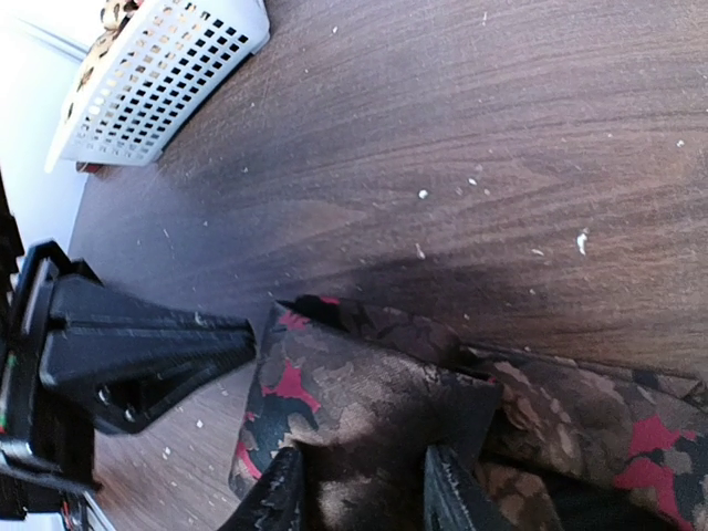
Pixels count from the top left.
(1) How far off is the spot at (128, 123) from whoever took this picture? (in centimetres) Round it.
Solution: Around 27cm
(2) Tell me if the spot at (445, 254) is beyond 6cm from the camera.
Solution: Yep
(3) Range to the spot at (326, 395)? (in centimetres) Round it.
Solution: Around 9cm
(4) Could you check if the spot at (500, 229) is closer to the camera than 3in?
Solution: Nope
